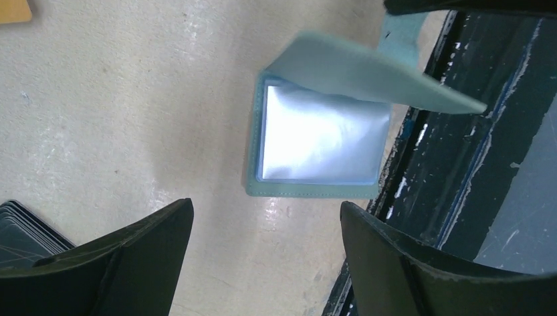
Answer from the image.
Depth of the spot at pixel (64, 100) from the viewer (cm)? Tell me briefly.
Answer:
Its depth is about 16.5 cm.
the depth at the spot at pixel (279, 290) (cm)? Tell me briefly.
Answer:
Depth: 23.5 cm.
Give me the depth of the spot at pixel (31, 195). Give it in cm. Tell me briefly.
Answer:
Around 17.3 cm.
distance from the spot at pixel (279, 290) to the spot at pixel (64, 100) (cm)? Tell me briefly.
Answer:
Just about 20.1 cm.
how far away is the spot at pixel (204, 199) from the spot at pixel (26, 213)
Give it in cm. Tell me briefly.
Answer:
Roughly 10.5 cm.
